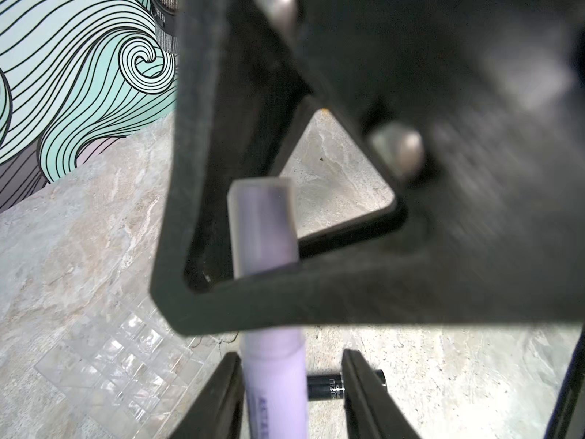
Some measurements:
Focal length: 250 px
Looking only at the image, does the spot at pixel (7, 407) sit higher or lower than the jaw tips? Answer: Lower.
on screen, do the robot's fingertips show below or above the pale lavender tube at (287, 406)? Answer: Above.
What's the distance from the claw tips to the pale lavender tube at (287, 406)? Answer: Roughly 3.2 centimetres.
